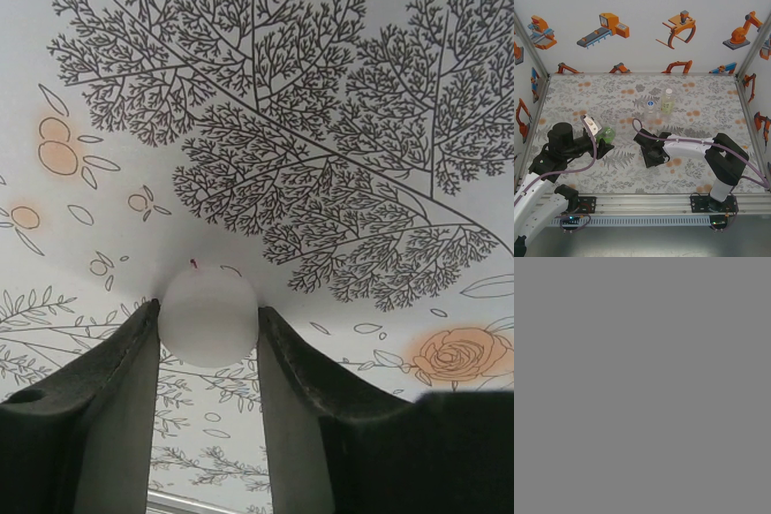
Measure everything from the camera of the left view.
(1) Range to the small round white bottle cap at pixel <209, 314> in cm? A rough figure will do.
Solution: 13 cm
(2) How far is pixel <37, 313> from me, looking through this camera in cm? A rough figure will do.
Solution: 15 cm
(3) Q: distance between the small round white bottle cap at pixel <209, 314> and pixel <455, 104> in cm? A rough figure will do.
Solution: 8 cm
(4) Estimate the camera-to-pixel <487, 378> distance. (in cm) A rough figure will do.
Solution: 17 cm
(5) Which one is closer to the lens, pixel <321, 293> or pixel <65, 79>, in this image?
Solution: Pixel <65, 79>
